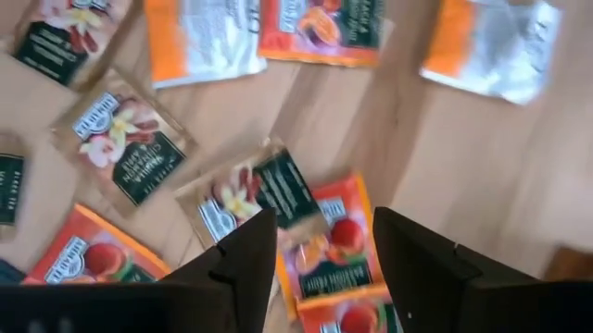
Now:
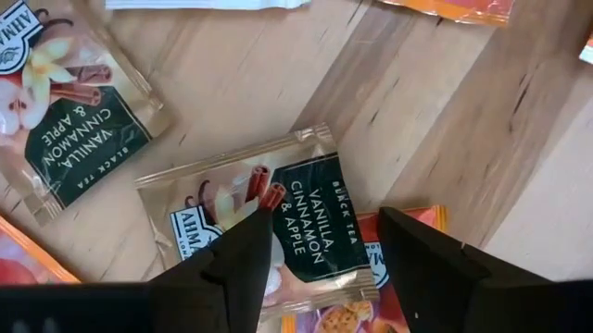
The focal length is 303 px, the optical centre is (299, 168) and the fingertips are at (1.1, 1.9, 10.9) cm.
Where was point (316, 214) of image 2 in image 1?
[283, 188]
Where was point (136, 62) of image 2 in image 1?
[173, 115]
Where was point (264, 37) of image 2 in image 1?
[243, 91]
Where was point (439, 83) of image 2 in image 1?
[349, 101]
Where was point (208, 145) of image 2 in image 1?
[216, 159]
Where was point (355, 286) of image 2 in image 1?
[314, 226]
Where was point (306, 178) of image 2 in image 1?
[272, 169]
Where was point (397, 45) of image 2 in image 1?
[321, 85]
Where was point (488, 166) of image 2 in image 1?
[387, 146]
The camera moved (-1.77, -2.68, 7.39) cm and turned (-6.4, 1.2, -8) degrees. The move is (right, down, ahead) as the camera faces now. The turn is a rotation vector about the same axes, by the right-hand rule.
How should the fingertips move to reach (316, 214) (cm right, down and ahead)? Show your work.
Same point in image 1: (283, 188)
Lens distortion: small
Without the rotation = (283, 188) rotated by (6.4, -1.2, 8) degrees = (276, 151)
Shift in y = 151 - 214 = -63 px
Pixels from centre = 151 - 168 = -17 px
Depth = (focal length × move down - pixels from centre × move ahead) / shift = (303 × (-2.68) - (-17) × 7.39) / (-63) = (-812.04 - (-125.63)) / (-63) = -686.41 / (-63) = 10.9 cm
Right of the camera = (x - centre x) × depth / focal length = (316 - 299) × 10.9 / 303 = 0.6 cm
Down from the camera = (y - centre y) × depth / focal length = (214 - 168) × 10.9 / 303 = 1.7 cm
From the fingertips = (right, down, depth) - fingertips = (0.6, 1.7, 10.9) - (1.1, 1.9, 10.9) = (-0.5, -0.2, 0.0) cm
Would the fingertips close on that exact spot? yes
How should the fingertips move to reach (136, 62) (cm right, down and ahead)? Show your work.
Same point in image 1: (173, 115)
Lens distortion: small
Without the rotation = (173, 115) rotated by (6.4, -1.2, 8) degrees = (173, 60)
Shift in x = 173 - 136 = 37 px
Pixels from centre = 173 - 299 = -126 px
Depth = (focal length × move right - pixels from centre × move ahead) / shift = (303 × (-1.77) - (-126) × 7.39) / 37 = (-536.31 - (-931.14)) / 37 = 394.83 / 37 = 10.7 cm
Right of the camera = (x - centre x) × depth / focal length = (136 - 299) × 10.7 / 303 = -5.8 cm
Down from the camera = (y - centre y) × depth / focal length = (62 - 168) × 10.7 / 303 = -3.7 cm
From the fingertips = (right, down, depth) - fingertips = (-5.8, -3.7, 10.7) - (1.1, 1.9, 10.9) = (-6.9, -5.6, -0.2) cm
Would the fingertips close on that exact spot? no
